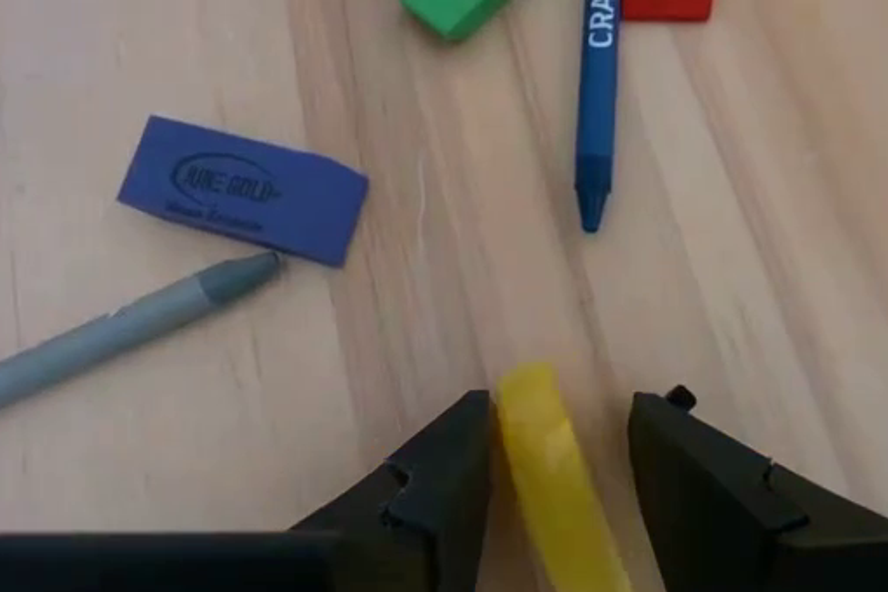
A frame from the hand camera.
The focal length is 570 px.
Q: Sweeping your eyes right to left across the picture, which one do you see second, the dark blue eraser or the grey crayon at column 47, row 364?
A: the grey crayon
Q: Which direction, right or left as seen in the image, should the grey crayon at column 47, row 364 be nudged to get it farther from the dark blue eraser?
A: left
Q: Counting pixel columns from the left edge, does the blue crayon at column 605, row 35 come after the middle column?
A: yes
